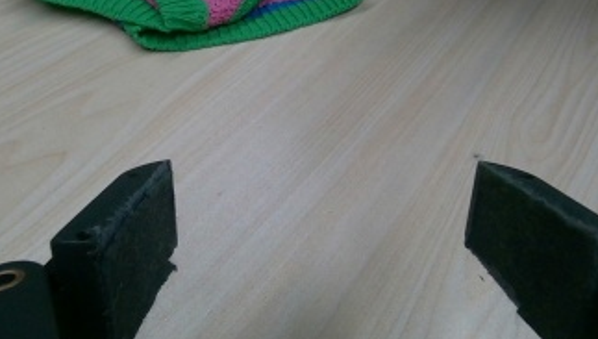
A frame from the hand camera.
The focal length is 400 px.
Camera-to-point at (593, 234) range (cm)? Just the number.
6.4

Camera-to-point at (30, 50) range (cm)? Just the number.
20.4

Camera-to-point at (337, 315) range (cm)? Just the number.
14.3

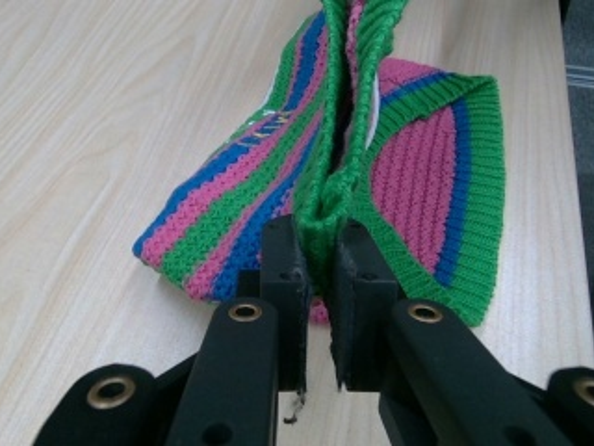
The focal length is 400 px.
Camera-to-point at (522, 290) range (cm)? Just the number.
16.9

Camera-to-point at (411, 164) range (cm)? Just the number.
20.1

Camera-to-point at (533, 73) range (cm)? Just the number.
24.1

